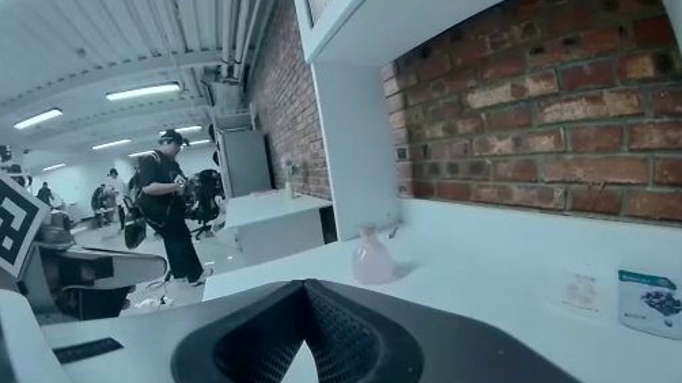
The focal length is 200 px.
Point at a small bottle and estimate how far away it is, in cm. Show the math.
Location: (372, 262)
Opposite edges: (353, 255), (389, 255)
Size in pixels = 389 − 353 = 36 px
Real size ≈ 6.7 cm
Depth = focal length × real size ÷ size in pixels = 200 × 6.7 ÷ 36 = 37.2 cm
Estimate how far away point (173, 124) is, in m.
3.518
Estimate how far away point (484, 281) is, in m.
0.267
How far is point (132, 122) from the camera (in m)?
3.281
